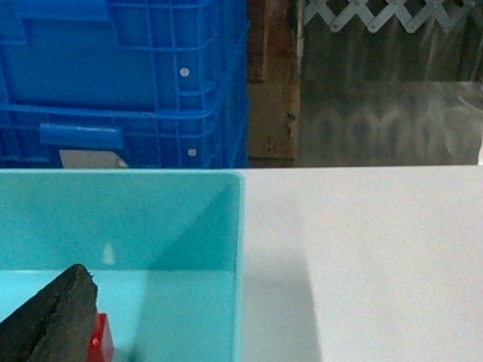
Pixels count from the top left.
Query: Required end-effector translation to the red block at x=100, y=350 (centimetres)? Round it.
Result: 12 centimeters to the left, 22 centimeters down, 17 centimeters forward
